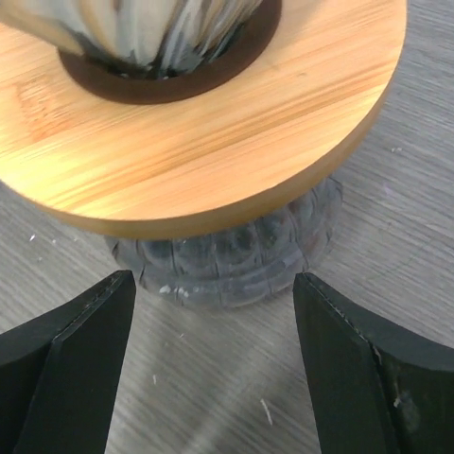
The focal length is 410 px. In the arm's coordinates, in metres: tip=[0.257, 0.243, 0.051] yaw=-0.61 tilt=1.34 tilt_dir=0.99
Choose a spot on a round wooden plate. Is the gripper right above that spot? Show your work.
Round wooden plate: at (178, 169)
Where the gripper would land: (210, 281)
Offset right in the image ≈ 0.004 m
Offset up in the image ≈ 0.001 m
Image right, in the arm's axes = (cos(yaw), sin(yaw)) = (cos(-0.61), sin(-0.61)) = (0.820, -0.573)
Image up, in the arm's axes = (-sin(yaw), cos(yaw)) = (0.573, 0.820)
Move = offset right * image right + offset up * image up = 0.004 * (0.820, -0.573) + 0.001 * (0.573, 0.820) = (0.004, -0.001) m
Target = tip + move = (0.257, 0.243) + (0.004, -0.001) = (0.261, 0.242) m
Length of the move = sqrt(0.004^2 + (-0.001)^2) = 0.004 m
Lined up (within 0.02 m)? 0.004 < 0.02, so yes
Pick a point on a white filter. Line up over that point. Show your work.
White filter: at (152, 38)
Where the gripper would land: (210, 281)
Offset right in the image ≈ 0.001 m
Offset up in the image ≈ 0.027 m
Image right, in the arm's axes = (cos(yaw), sin(yaw)) = (cos(-0.61), sin(-0.61)) = (0.820, -0.573)
Image up, in the arm's axes = (-sin(yaw), cos(yaw)) = (0.573, 0.820)
Move = offset right * image right + offset up * image up = 0.001 * (0.820, -0.573) + 0.027 * (0.573, 0.820) = (0.016, 0.022) m
Target = tip + move = (0.257, 0.243) + (0.016, 0.022) = (0.273, 0.265) m
Length of the move = sqrt(0.016^2 + 0.022^2) = 0.027 m
Lined up before moving (within 0.02 m)? 0.027 >= 0.02, so no
